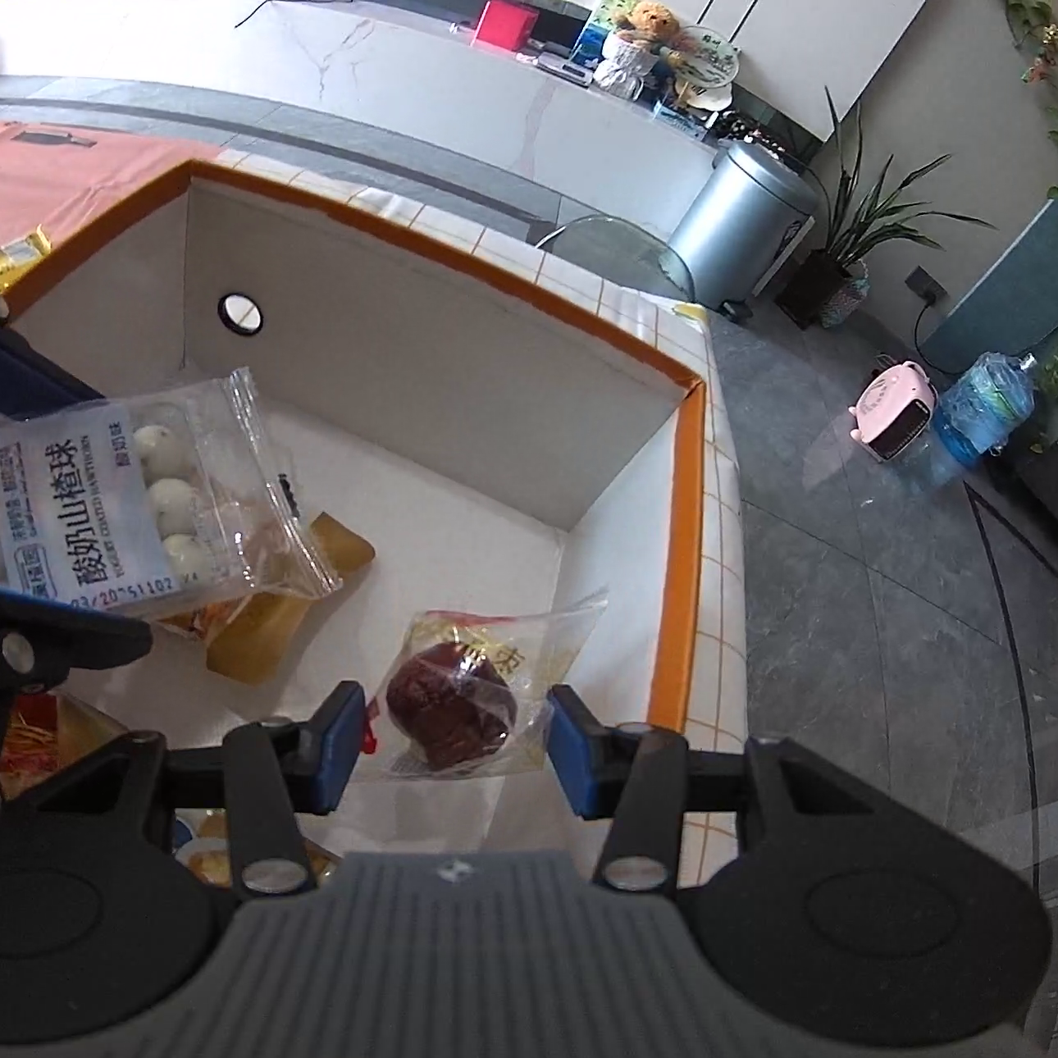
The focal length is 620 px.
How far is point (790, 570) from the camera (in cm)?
100.4
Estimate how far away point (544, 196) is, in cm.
140.1
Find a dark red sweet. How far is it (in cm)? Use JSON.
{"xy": [449, 701], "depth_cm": 14.1}
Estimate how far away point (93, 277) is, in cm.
17.1
